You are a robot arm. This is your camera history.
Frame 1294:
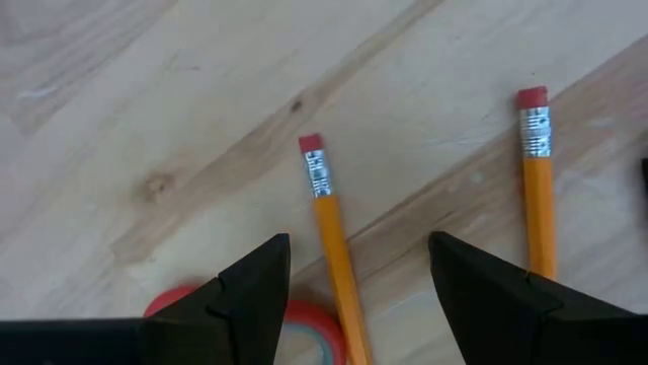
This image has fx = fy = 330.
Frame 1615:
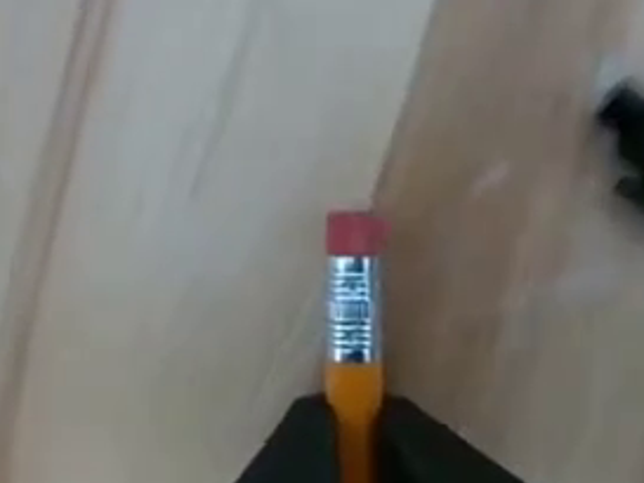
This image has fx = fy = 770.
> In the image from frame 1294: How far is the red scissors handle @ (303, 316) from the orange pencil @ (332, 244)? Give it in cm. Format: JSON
{"answer_cm": 3}
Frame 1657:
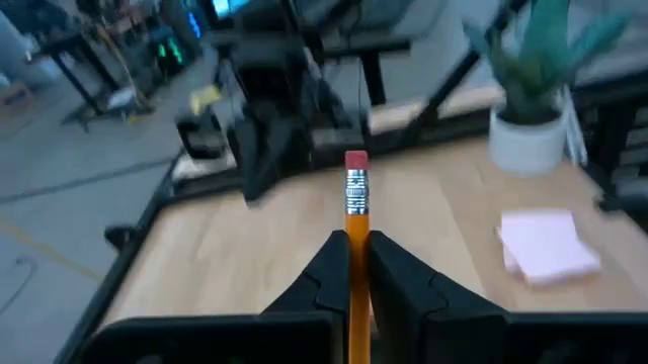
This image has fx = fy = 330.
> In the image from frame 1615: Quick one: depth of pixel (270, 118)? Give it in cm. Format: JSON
{"answer_cm": 10}
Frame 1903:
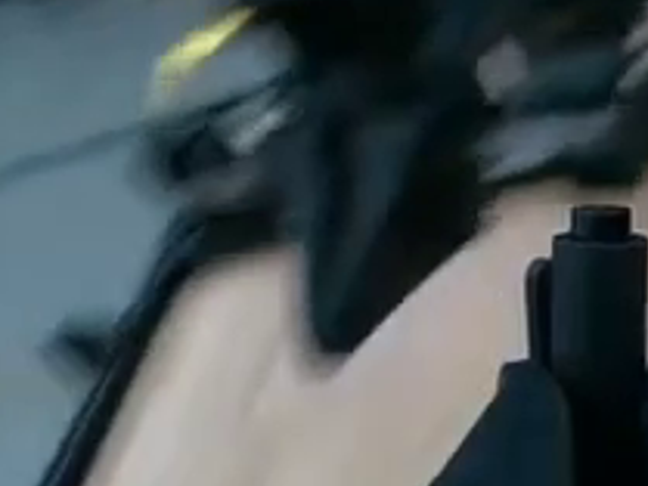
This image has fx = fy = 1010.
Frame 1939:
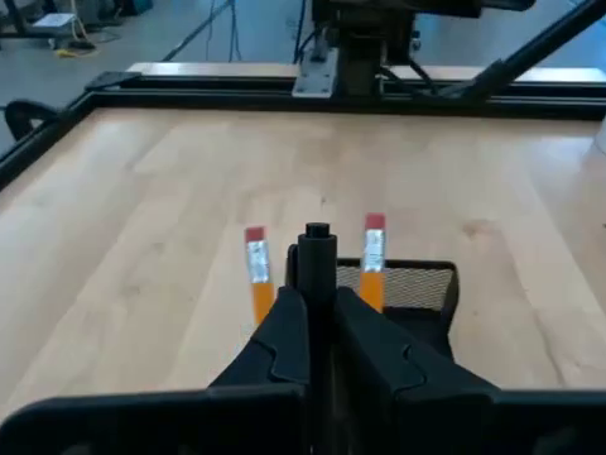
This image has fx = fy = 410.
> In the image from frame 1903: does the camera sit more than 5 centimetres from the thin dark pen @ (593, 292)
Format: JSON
{"answer": true}
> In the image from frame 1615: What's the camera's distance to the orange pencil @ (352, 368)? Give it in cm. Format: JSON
{"answer_cm": 10}
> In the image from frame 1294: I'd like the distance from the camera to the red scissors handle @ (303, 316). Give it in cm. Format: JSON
{"answer_cm": 11}
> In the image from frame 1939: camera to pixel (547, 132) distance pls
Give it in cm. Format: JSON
{"answer_cm": 48}
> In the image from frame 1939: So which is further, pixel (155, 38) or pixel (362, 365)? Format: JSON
{"answer": "pixel (155, 38)"}
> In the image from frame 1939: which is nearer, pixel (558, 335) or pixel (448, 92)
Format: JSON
{"answer": "pixel (558, 335)"}
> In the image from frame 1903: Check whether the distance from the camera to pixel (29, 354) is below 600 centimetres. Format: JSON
{"answer": true}
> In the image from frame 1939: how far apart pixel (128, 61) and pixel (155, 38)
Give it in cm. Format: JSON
{"answer_cm": 61}
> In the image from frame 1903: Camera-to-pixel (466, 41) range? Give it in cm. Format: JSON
{"answer_cm": 33}
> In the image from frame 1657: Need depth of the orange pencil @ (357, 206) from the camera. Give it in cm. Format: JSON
{"answer_cm": 10}
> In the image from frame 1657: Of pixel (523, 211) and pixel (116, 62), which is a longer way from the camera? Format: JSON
{"answer": "pixel (116, 62)"}
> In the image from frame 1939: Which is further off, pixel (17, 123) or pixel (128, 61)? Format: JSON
{"answer": "pixel (128, 61)"}
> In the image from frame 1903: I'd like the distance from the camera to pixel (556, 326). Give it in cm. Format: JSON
{"answer_cm": 10}
